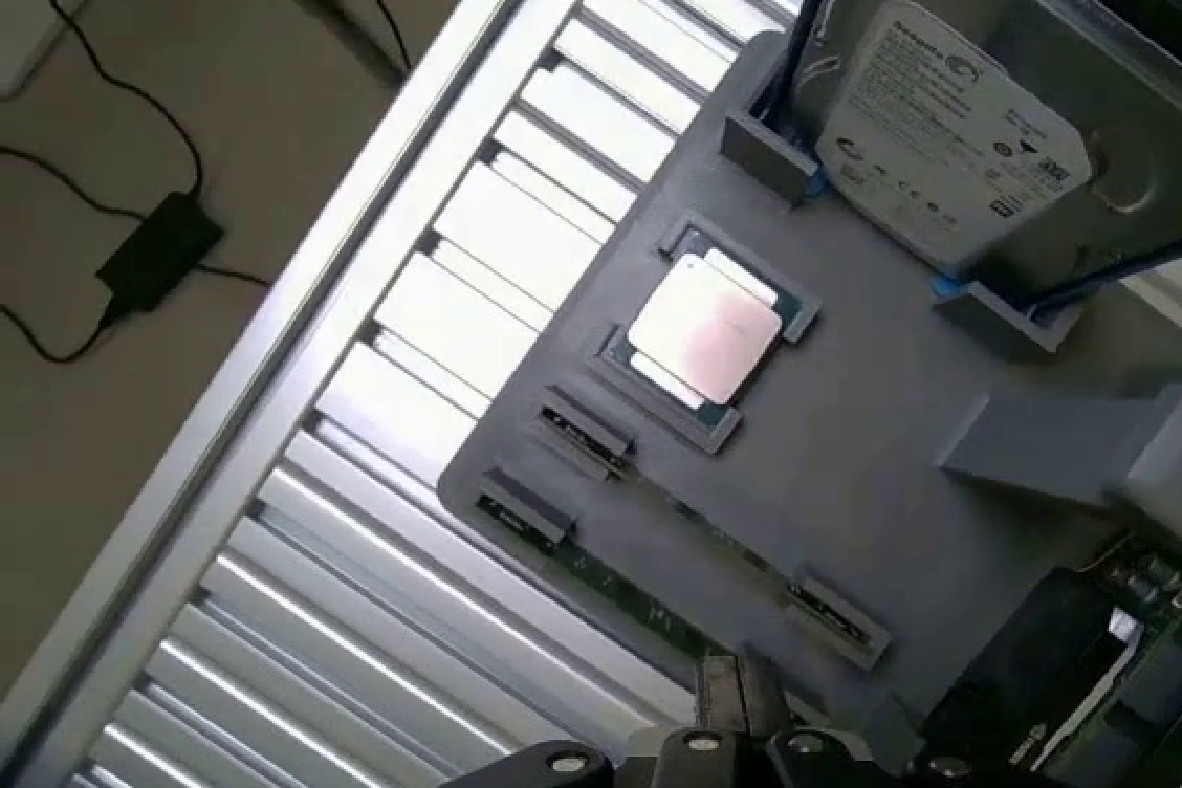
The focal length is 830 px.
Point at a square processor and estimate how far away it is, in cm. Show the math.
Pixel: (701, 323)
Edge pixels: (655, 294), (758, 366)
Apparent size = √((758 - 655)² + (366 - 294)²) = 126 px
Physical size ≈ 4.3 cm
Depth = focal length × physical size / apparent size = 830 × 4.3 / 126 = 28.3 cm
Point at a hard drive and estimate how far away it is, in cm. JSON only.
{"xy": [986, 112], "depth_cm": 18.6}
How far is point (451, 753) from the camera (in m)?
0.315
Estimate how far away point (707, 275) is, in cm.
28.1
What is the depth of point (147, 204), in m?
1.164
